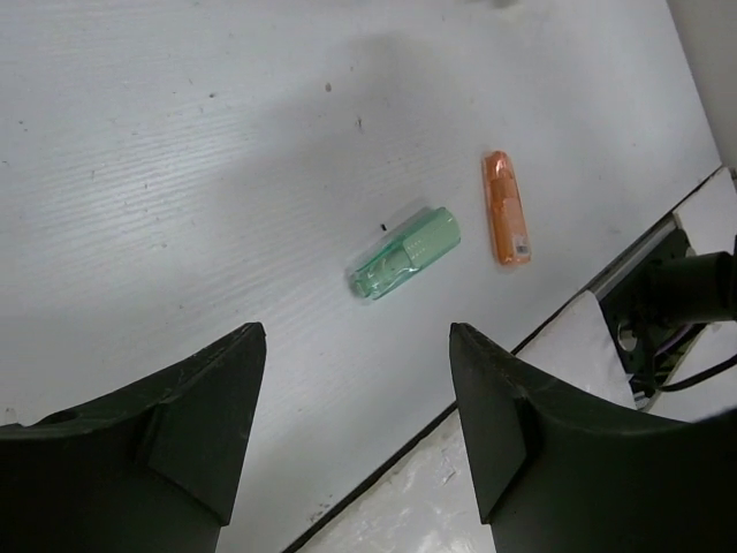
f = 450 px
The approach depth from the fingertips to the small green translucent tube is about 4.5 in.
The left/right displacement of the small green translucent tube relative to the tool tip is 1.7 in to the right.
